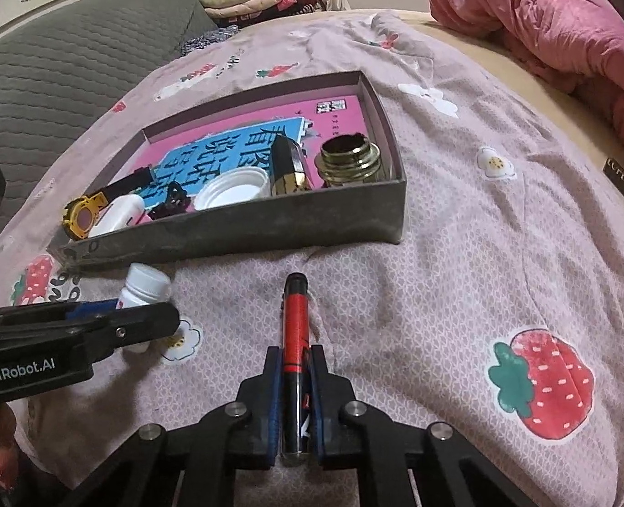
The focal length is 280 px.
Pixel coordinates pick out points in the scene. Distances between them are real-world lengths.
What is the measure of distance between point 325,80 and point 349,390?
12.19 inches

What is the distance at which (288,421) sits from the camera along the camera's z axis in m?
0.092

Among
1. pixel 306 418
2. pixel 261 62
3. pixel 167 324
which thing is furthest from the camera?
pixel 261 62

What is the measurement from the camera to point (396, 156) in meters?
0.140

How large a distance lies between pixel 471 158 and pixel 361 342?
16.9 centimetres

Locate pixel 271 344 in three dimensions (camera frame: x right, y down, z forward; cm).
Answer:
(-2.0, 4.5, 13.2)

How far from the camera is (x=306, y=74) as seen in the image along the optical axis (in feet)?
1.198

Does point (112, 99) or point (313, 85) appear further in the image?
point (112, 99)

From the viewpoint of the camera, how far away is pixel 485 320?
113mm

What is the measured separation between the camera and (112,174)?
0.271 metres

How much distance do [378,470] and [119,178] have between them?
1.222 ft

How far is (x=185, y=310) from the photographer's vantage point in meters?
0.154

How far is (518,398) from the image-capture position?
8.6 centimetres

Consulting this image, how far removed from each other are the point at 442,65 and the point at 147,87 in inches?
28.42

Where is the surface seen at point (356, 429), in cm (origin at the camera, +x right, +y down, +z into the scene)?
(1.4, 5.0, 6.8)

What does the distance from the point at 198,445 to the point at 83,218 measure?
10.20 inches

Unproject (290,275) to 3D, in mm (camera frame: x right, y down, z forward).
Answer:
(-11, 11, 137)

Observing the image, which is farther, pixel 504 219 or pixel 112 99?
pixel 112 99

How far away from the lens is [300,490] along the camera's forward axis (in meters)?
0.084

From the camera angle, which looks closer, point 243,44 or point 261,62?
point 261,62

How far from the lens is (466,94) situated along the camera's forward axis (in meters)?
0.262

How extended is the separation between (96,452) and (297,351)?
5.86 inches

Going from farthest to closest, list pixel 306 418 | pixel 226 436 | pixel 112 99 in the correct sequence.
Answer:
pixel 112 99 → pixel 306 418 → pixel 226 436
